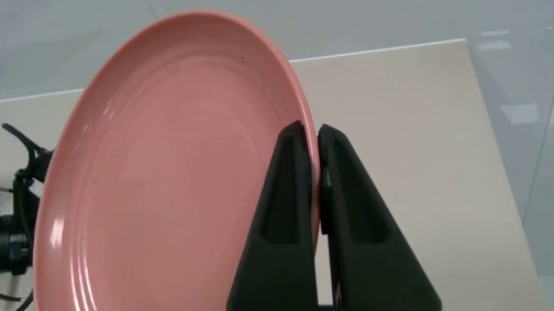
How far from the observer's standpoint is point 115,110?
0.198 meters

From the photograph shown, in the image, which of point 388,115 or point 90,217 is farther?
point 388,115

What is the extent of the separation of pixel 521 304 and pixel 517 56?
53.0 cm

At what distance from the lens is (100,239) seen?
186 mm

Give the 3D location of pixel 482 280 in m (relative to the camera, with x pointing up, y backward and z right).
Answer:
(-0.106, -0.300, 0.173)

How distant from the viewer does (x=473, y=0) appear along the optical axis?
0.592 m

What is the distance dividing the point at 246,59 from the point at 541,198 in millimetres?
964

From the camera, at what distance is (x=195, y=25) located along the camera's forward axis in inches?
6.62

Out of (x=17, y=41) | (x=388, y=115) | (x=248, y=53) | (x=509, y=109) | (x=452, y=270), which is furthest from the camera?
(x=17, y=41)

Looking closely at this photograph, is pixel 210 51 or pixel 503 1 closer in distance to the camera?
pixel 210 51

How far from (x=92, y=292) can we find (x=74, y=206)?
1.87 inches

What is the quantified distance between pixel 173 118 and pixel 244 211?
0.066 m

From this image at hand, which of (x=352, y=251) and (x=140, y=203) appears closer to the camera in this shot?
(x=352, y=251)

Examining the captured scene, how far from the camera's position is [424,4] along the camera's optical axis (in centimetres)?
62.0

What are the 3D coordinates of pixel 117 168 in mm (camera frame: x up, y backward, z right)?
(-7, -193, -85)

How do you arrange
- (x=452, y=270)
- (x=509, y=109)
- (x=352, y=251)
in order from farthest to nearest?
(x=509, y=109) → (x=452, y=270) → (x=352, y=251)

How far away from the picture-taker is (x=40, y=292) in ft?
0.575

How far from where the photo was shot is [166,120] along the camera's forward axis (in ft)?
0.604

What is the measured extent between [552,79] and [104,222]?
78.1cm

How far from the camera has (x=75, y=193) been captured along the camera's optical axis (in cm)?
19.6

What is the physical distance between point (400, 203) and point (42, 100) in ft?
3.080

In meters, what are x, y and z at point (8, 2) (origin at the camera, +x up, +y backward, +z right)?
(0.377, -0.883, -0.662)

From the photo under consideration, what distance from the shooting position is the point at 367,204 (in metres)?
0.089
